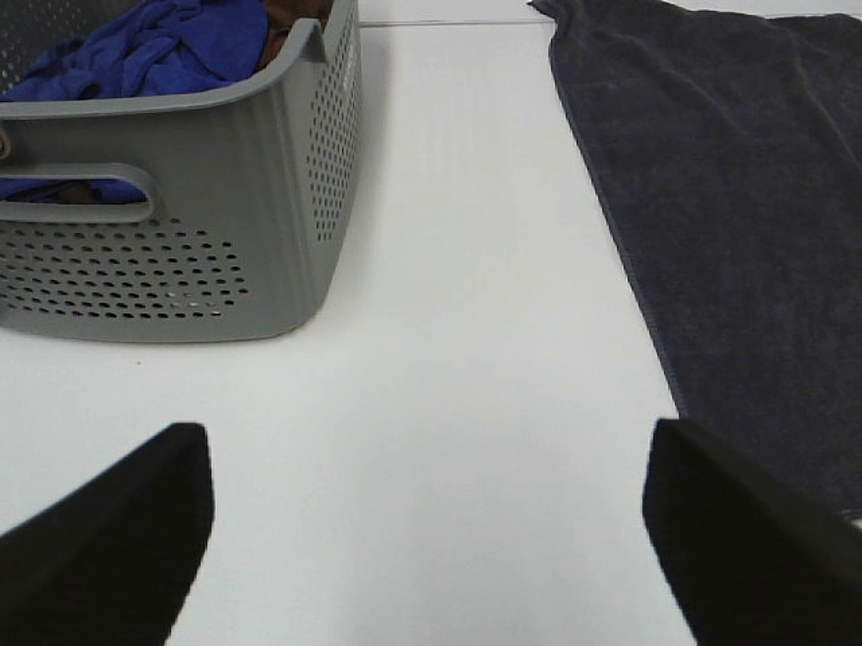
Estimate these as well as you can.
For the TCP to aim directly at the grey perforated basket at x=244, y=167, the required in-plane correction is 8 cm left and 2 cm up.
